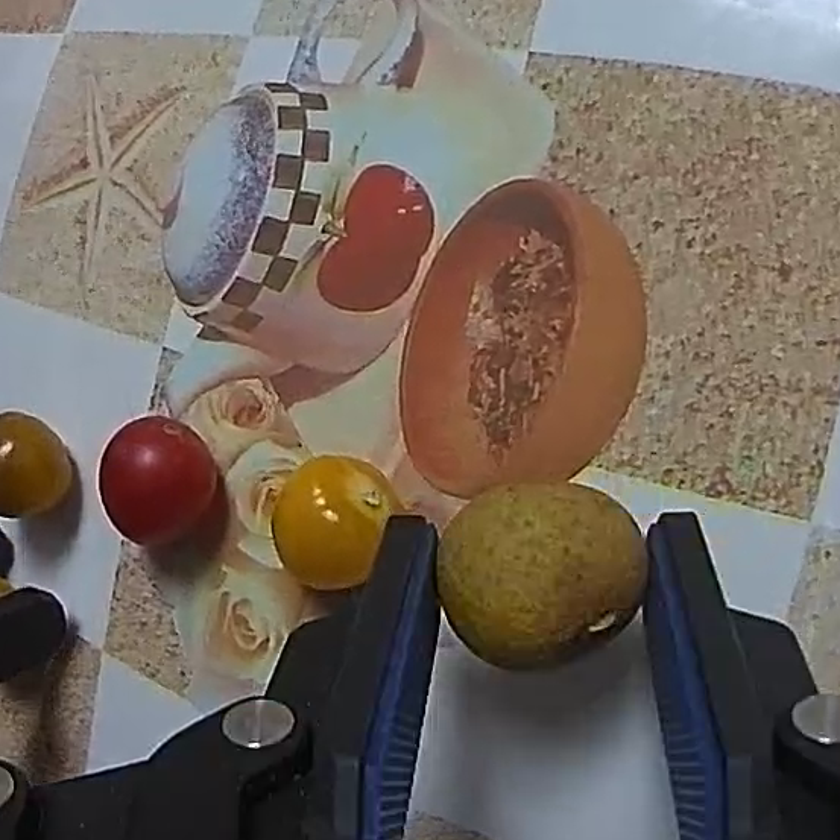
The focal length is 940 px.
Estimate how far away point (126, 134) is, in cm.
18.9
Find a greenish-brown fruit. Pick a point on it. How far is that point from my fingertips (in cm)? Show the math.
Where the fingertips would meet: at (544, 567), depth ≈ 12.9 cm
Greenish-brown fruit: at (541, 574), depth ≈ 10.3 cm
Forward = object depth − fingertip depth = 10.3 − 12.9 = -2.6 cm
Right of the fingertips ≈ -0.1 cm
Down from the fingertips ≈ -0.6 cm
Straight-line distance = √(forward² + right² + down²) = √((-2.6)² + (-0.1)² + (-0.6)²) = 2.7 cm
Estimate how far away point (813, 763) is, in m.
0.069
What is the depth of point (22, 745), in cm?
17.6
